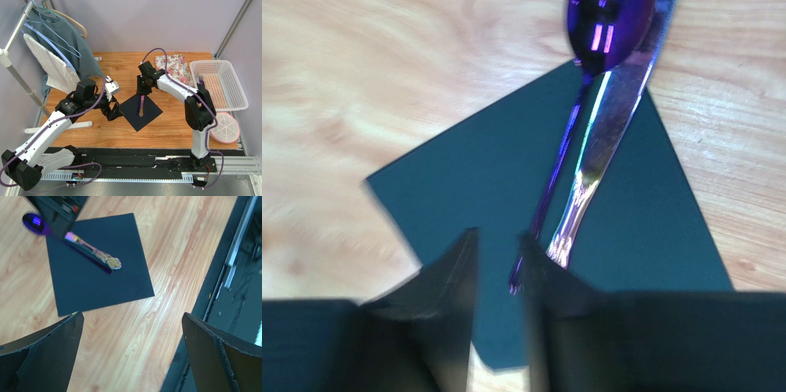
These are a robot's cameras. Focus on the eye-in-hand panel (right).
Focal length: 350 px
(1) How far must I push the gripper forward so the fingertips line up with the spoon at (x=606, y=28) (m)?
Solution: 0.065 m
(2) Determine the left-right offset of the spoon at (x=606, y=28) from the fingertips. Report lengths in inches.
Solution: Right: 1.8 in
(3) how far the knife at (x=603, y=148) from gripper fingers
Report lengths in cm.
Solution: 8.4 cm
